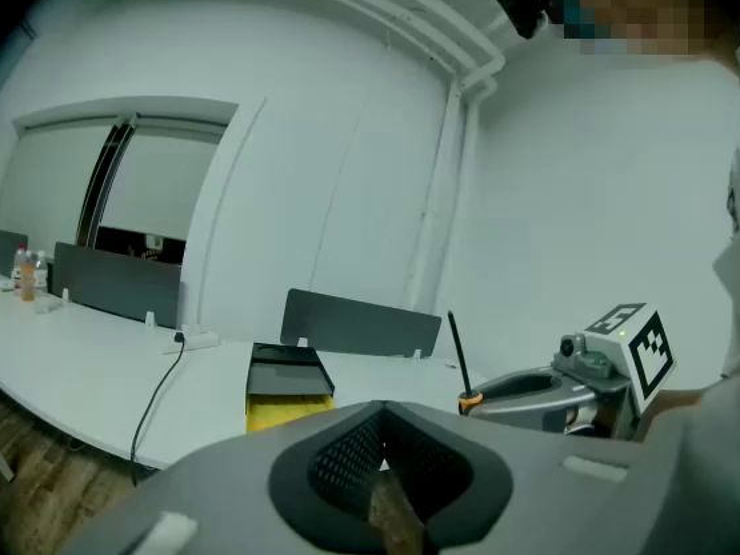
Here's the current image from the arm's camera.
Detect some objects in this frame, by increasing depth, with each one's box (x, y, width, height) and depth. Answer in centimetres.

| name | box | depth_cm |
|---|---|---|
| black and yellow box | [245, 343, 90, 89] | 43.4 |
| gray desk divider | [280, 288, 161, 68] | 84.6 |

